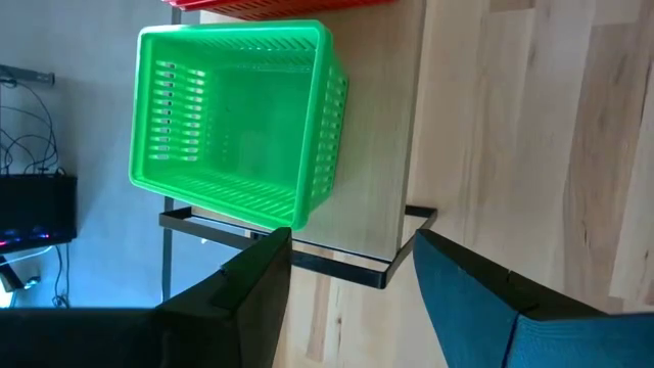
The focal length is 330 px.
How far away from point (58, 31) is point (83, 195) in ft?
3.817

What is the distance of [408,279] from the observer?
14.45 inches

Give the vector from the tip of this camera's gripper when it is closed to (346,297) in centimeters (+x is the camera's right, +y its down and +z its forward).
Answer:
(1.2, 11.7, 29.5)

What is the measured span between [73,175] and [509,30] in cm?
288.9

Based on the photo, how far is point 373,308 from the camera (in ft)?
1.274

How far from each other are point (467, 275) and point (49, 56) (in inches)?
127.47

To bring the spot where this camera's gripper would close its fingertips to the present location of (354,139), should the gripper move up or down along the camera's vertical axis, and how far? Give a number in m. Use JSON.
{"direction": "up", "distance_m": 0.052}

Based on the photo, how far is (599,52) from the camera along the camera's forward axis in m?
0.278

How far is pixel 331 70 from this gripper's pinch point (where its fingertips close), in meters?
0.118

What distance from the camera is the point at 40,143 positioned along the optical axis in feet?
8.052

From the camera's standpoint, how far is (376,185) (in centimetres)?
22.5

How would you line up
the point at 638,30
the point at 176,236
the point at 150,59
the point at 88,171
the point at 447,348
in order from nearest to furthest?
the point at 447,348 < the point at 150,59 < the point at 638,30 < the point at 176,236 < the point at 88,171

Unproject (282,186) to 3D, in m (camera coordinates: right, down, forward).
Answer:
(-0.035, 0.000, 0.250)

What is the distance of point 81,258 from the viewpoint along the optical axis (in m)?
2.393

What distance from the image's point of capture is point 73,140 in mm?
2329

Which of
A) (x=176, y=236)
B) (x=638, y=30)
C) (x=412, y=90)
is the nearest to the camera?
(x=412, y=90)

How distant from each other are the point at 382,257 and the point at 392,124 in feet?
0.293

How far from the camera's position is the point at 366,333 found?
0.394m

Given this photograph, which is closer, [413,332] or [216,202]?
[216,202]

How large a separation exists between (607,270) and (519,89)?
177 mm

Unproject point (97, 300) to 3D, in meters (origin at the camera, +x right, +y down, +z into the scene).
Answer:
(-1.650, 0.808, 2.331)

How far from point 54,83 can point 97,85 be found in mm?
546

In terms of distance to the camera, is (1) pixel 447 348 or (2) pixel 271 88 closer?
(1) pixel 447 348

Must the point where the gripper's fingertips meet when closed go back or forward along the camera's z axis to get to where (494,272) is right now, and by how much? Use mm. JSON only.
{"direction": "back", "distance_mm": 36}

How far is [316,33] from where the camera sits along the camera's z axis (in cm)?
17.1

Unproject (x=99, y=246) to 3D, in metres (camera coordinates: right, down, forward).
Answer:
(-1.599, 0.419, 2.281)

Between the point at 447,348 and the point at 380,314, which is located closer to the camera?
the point at 447,348
